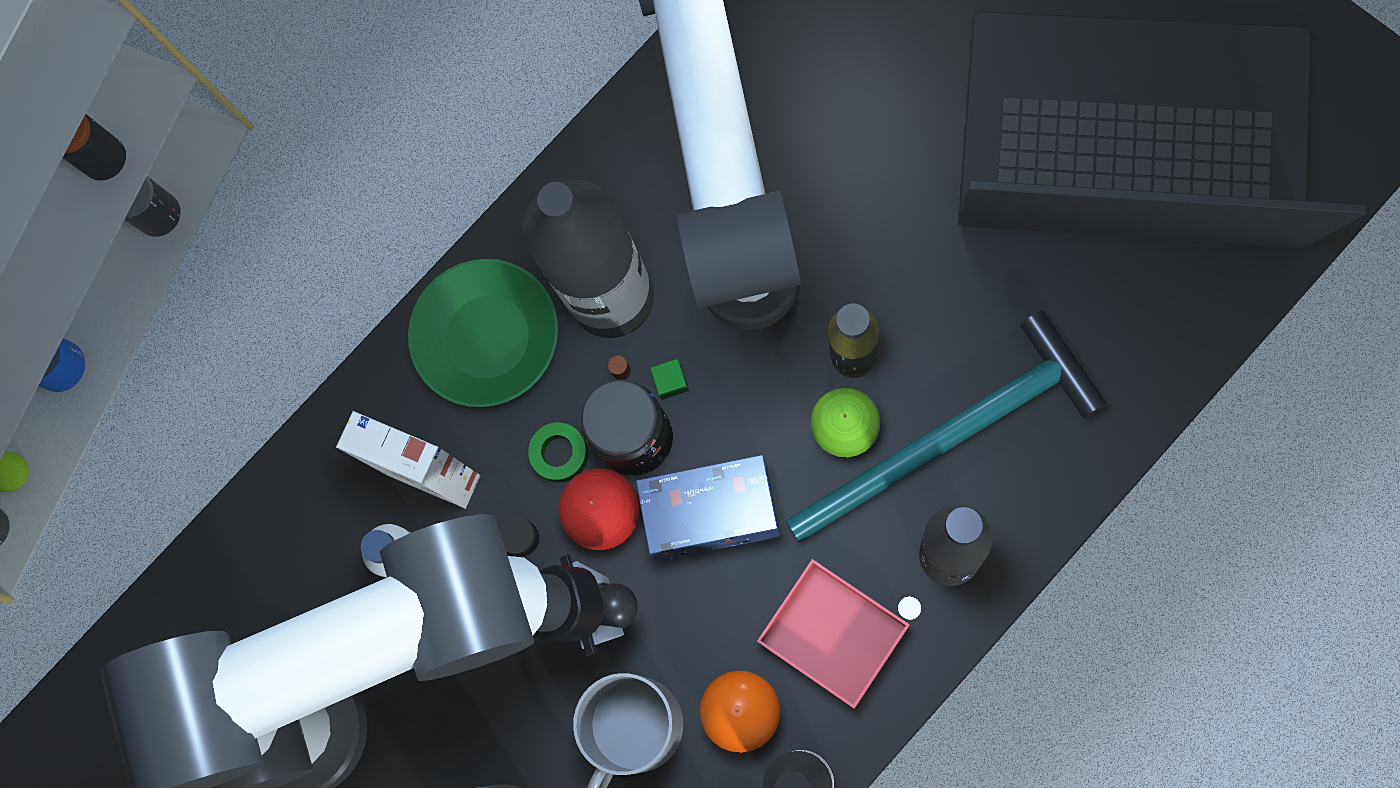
Question: What distance separates the spot at (856, 633) from the camera?
Answer: 157 centimeters

Question: How far off is the coin at (909, 608) from the bottle at (853, 341)?
Answer: 27 centimeters

Question: how far away is the cap at (519, 536) from the camera in this shot
Answer: 160 centimeters

Question: Along the viewing direction, how far away is the bottle at (853, 341)?
Answer: 151 centimeters

Question: So how far away from us is the coin at (909, 608) in this picture?
Answer: 157 centimeters

Question: I want to know how far the spot at (1278, 156) is from the camera.
Answer: 162 centimeters

Question: Is the spot at (366, 552) or is the spot at (286, 675) the farther one from the camera?
Answer: the spot at (366, 552)

Question: How far does the spot at (183, 39) lie from the point of view of this shot?
Answer: 265 centimeters

